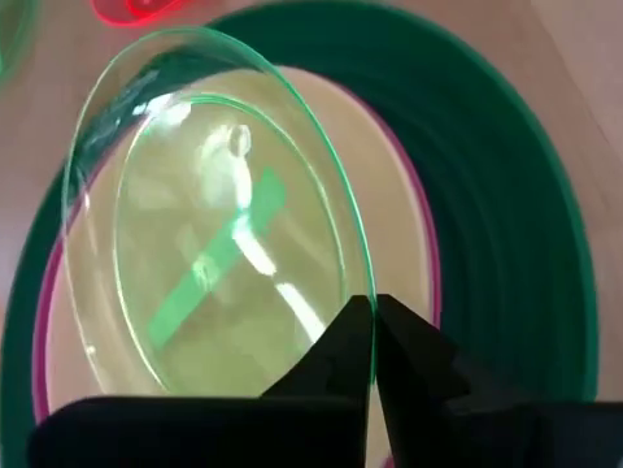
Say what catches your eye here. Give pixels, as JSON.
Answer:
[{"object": "lime green plate", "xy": [209, 247]}]

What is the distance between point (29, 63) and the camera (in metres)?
0.365

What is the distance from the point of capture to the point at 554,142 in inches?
5.90

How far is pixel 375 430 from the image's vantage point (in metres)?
0.122

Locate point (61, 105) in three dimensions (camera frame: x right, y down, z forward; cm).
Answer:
(-18.7, -9.6, 32.2)

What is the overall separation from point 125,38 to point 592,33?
28.8 centimetres

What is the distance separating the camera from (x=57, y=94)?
1.081 feet

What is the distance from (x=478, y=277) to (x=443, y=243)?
0.62 inches

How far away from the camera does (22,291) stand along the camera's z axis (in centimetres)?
20.6

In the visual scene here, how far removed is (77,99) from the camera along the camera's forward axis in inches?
12.33

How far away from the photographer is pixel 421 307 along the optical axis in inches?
5.21

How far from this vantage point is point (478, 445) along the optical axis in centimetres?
4.6

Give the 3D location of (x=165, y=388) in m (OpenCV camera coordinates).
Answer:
(-0.058, 0.061, 0.167)

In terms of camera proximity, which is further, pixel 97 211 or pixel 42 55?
pixel 42 55

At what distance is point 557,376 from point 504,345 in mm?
15

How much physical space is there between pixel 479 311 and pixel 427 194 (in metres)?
0.043

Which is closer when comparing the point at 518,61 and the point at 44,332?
the point at 518,61

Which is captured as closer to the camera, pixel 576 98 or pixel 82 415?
pixel 82 415
